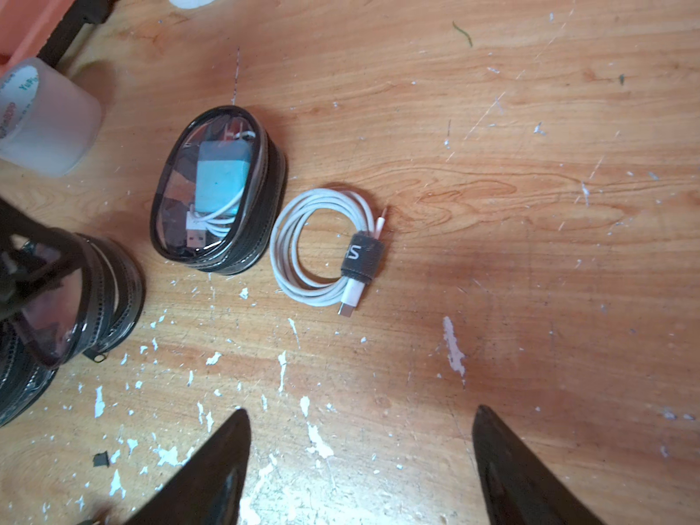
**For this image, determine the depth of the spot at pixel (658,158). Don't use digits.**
six inches

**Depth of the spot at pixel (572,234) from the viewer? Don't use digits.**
six inches

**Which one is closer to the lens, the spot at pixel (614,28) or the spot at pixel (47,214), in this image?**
the spot at pixel (614,28)

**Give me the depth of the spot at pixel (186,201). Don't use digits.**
eight inches

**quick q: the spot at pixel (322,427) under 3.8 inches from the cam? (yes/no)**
no

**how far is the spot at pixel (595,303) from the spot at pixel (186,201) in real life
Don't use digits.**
ten inches

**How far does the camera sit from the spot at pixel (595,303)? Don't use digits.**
five inches

